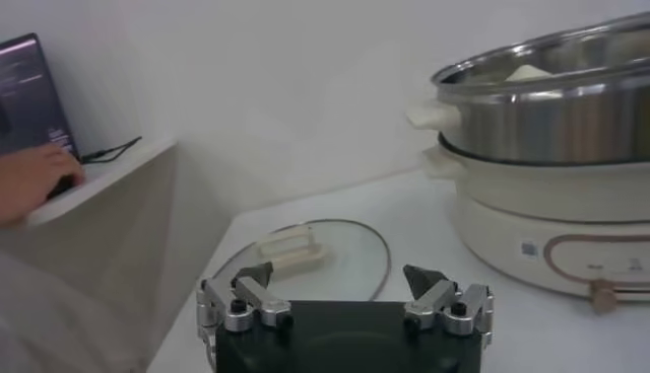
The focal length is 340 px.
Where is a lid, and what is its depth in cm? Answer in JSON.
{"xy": [328, 254], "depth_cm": 50.7}
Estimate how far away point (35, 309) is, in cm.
90.4
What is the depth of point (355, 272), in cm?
45.4
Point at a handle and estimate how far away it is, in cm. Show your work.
Position in the image: (432, 116)
Edge pixels: (406, 115), (459, 115)
Apparent span = 459 - 406 = 53 px
True span ~ 5.8 cm
Depth = focal length * true span / apparent span = 340 * 5.8 / 53 = 37.2 cm
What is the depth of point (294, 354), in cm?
12.7
